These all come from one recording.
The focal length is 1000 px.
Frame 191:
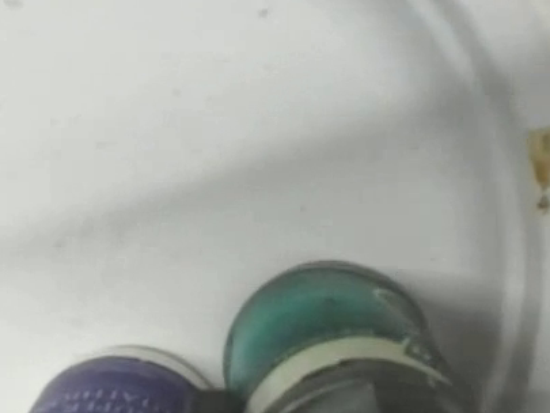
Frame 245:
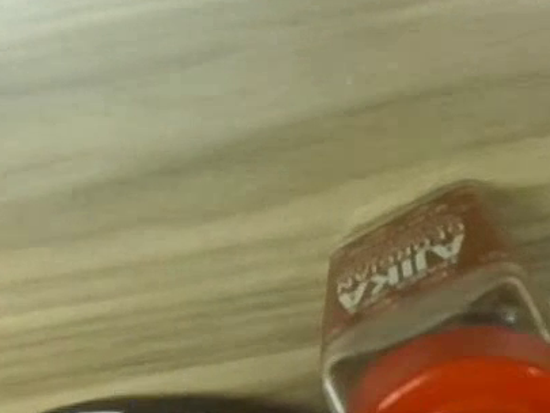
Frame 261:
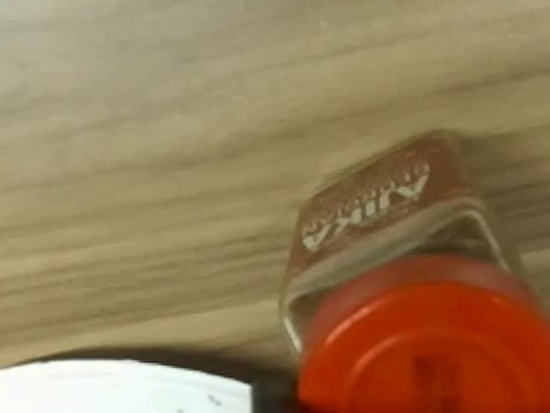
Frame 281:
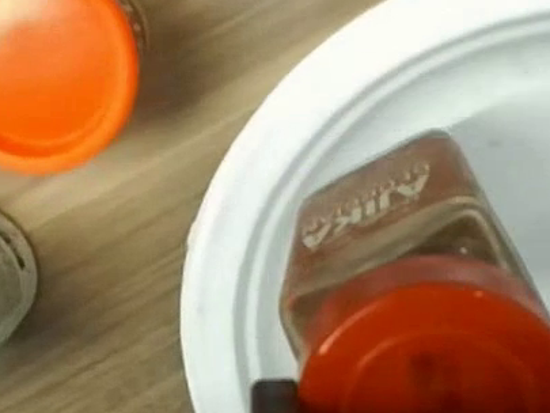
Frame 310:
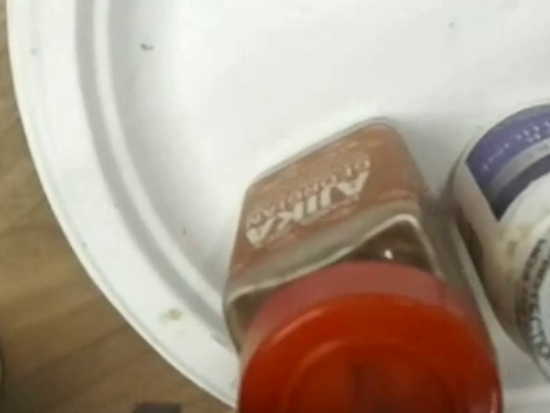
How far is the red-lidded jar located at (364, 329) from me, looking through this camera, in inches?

5.7

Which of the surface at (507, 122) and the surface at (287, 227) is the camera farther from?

surface at (507, 122)

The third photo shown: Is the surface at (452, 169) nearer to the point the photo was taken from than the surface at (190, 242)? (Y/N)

Y

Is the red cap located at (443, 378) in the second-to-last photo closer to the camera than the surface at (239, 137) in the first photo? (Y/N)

Y

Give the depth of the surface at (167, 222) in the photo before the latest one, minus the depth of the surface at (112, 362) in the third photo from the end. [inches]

2.0

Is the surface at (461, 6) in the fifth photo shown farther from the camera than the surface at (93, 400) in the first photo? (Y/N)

Y

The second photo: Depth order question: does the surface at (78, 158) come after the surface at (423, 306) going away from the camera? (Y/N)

Y

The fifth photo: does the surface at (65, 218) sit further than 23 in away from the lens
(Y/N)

N

